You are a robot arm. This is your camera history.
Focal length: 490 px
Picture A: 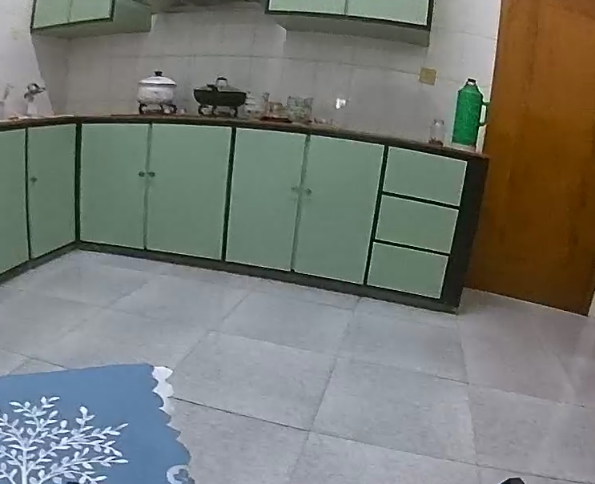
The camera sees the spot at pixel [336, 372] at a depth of 1.63 m.
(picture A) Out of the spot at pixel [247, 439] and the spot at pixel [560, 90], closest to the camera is the spot at pixel [247, 439].
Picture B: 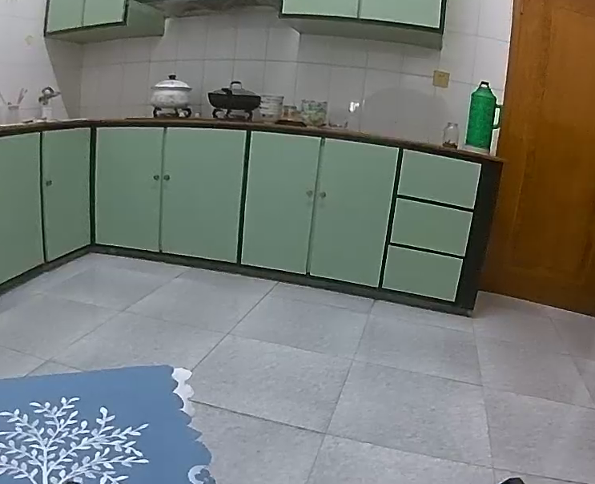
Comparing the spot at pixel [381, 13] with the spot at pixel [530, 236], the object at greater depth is the spot at pixel [530, 236].
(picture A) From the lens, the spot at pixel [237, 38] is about 2.74 m away.
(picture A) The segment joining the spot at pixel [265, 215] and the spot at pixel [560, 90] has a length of 1.81 m.
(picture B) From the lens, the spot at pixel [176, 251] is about 2.59 m away.
